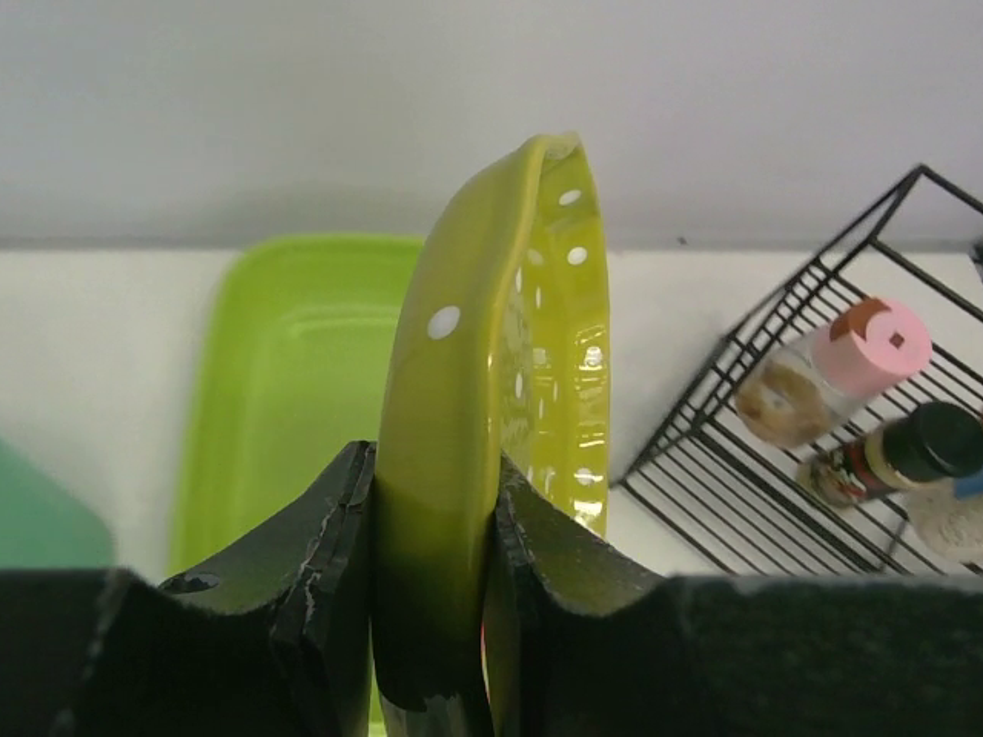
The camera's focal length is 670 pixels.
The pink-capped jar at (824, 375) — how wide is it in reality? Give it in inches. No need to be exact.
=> Just about 2in.
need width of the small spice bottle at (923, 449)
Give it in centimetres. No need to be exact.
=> 4cm, roughly.
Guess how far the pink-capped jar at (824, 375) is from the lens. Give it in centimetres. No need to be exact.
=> Looks like 37cm.
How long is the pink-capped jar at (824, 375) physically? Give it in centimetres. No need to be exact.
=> It's about 12cm long.
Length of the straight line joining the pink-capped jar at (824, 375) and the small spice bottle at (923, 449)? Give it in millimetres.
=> They're about 62mm apart.
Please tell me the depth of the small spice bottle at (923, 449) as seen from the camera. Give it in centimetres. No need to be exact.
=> Close to 33cm.
